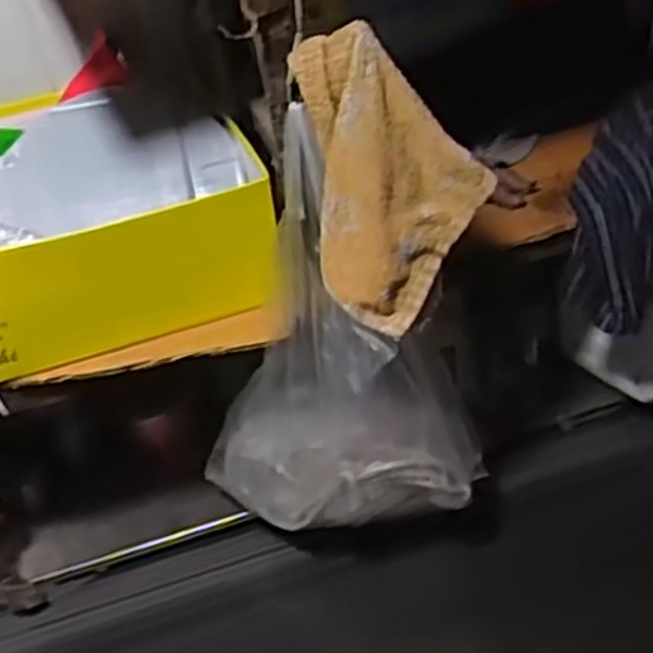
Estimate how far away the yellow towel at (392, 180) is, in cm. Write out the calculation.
Edge pixels: (288, 58), (450, 252)
Real span ≈ 17.8 cm
Span in the image = sqrt((450 - 288)^2 + (252 - 58)^2) = 253 px
Focal length ≈ 900 px
Distance = focal length * real span / span in the image = 900 * 17.8 / 253 = 63.3 cm
